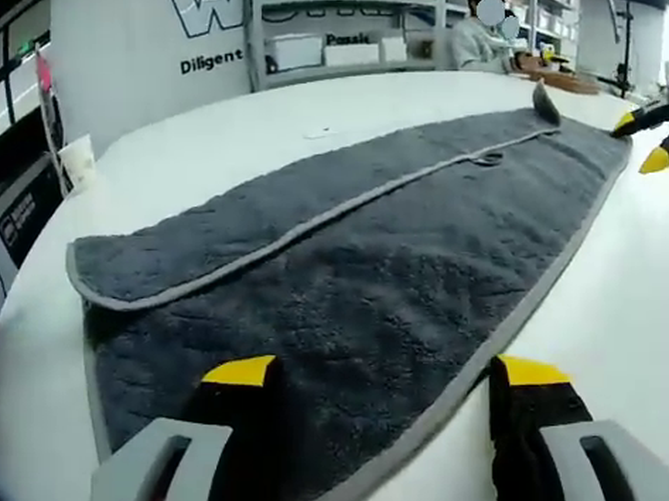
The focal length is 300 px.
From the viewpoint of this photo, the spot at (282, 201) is 9.0 inches away.
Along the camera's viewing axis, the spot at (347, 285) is 6.3 inches out.
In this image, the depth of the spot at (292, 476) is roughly 3.2 inches.
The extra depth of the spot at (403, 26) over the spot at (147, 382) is 85.5 inches.
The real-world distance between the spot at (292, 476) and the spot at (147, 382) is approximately 3.3 inches.
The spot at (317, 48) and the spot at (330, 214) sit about 90.0 inches from each other.
